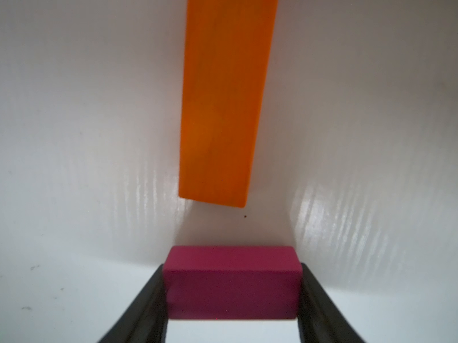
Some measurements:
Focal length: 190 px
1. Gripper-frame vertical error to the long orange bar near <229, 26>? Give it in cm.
It's 9.9 cm up in the gripper's frame.
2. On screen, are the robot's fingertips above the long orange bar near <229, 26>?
No.
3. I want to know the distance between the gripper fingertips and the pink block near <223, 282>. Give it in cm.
My estimate: 1.2 cm.
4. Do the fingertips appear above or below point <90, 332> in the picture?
The fingertips appear above point <90, 332> in the picture.
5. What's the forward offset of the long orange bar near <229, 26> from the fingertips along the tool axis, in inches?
The long orange bar near <229, 26>: 0.7 in.
